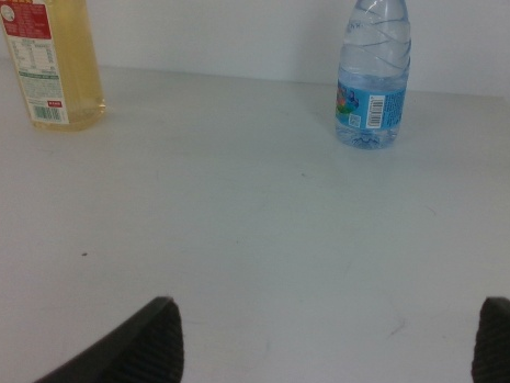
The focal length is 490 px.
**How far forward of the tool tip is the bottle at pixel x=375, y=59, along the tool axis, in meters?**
That'd be 0.354m.

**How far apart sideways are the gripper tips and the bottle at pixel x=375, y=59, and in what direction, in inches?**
Roughly 2.1in right for the bottle at pixel x=375, y=59.

